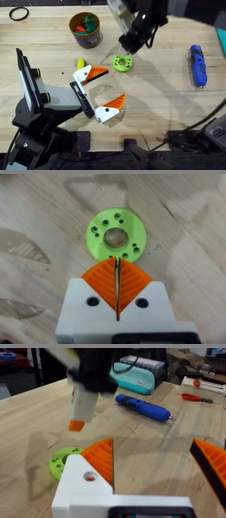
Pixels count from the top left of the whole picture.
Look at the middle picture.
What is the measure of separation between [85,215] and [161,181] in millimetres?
120

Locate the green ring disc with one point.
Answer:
(116, 238)

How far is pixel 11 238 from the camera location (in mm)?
280

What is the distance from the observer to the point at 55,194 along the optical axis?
0.827 feet

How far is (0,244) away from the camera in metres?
0.285

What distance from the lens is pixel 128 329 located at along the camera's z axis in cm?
9.5

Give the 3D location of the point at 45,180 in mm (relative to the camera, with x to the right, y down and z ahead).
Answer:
(-98, -112, 245)

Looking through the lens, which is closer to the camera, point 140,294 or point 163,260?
point 140,294

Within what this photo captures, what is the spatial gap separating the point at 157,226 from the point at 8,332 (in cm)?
36.4

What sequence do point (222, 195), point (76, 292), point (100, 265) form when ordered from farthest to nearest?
point (222, 195) > point (100, 265) > point (76, 292)

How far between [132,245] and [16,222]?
0.186 m

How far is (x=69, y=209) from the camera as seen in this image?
0.850 feet

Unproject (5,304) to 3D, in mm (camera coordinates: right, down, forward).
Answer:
(-208, 87, 332)

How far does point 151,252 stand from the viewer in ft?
0.919

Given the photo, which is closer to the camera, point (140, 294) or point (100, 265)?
point (140, 294)

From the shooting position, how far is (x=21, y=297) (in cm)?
32.4

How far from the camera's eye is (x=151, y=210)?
0.255 metres

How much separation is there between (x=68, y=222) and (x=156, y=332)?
0.219m
